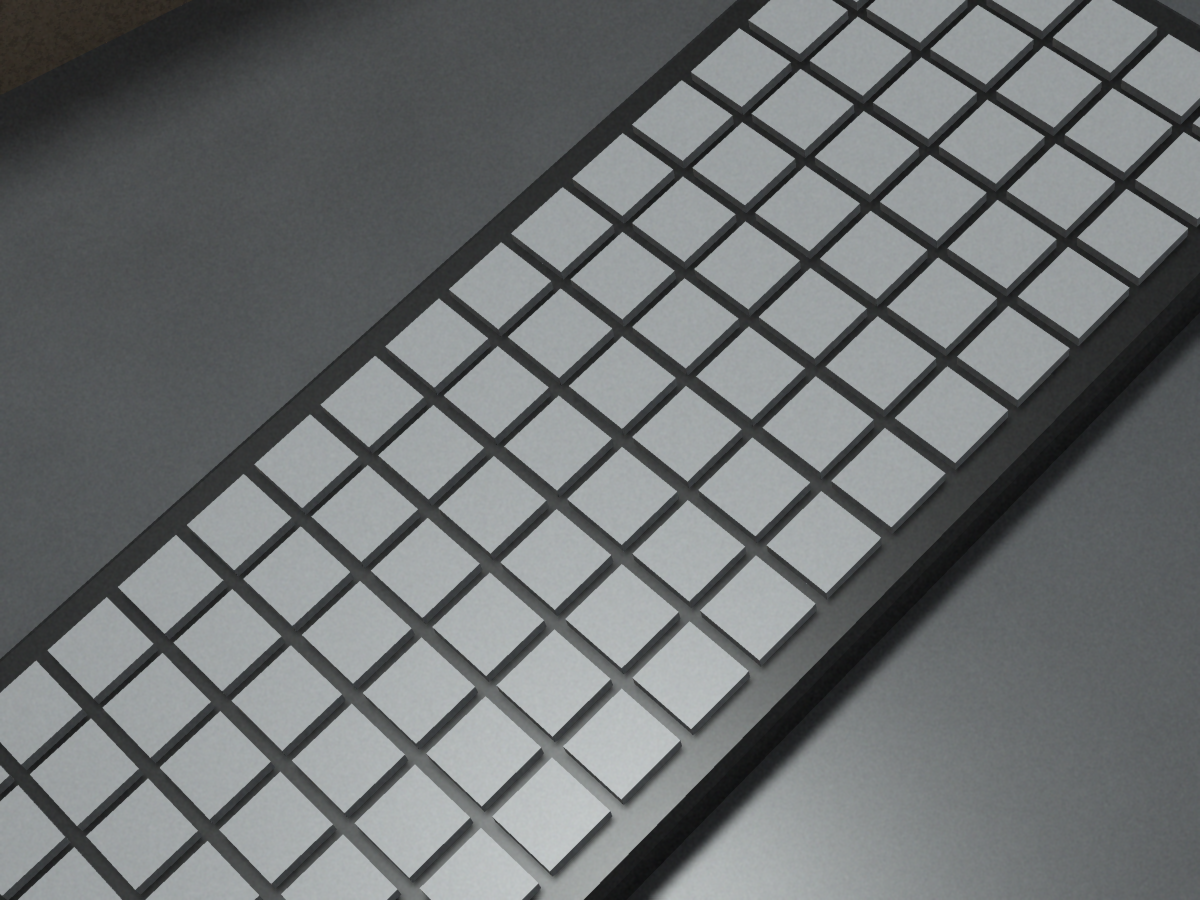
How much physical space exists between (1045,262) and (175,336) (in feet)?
0.644

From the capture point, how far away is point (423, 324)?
471 mm

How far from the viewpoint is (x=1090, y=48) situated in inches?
18.87

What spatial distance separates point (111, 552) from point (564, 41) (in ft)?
0.536

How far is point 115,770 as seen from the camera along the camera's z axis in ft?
1.413

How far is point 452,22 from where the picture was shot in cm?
53.4

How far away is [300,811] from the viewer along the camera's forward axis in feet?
1.379

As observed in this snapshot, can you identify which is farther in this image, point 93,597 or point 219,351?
point 219,351

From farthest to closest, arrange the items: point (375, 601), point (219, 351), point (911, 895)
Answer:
point (219, 351)
point (375, 601)
point (911, 895)

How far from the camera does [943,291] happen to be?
455 millimetres

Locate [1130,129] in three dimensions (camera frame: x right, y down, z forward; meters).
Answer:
(0.114, -0.069, 0.467)

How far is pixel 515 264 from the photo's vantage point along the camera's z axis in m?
0.475

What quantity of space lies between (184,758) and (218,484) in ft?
0.207

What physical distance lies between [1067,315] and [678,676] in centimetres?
11.1

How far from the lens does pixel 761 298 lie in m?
0.462

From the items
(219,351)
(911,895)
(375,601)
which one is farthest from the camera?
(219,351)

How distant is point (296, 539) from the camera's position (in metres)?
0.450

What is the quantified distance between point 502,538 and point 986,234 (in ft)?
0.396

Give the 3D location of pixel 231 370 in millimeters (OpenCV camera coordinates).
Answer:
(-83, -18, 494)

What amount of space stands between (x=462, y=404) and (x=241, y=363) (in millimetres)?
64

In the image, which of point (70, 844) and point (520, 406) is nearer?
point (70, 844)

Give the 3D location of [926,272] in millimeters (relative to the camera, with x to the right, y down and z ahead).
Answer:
(68, -37, 458)
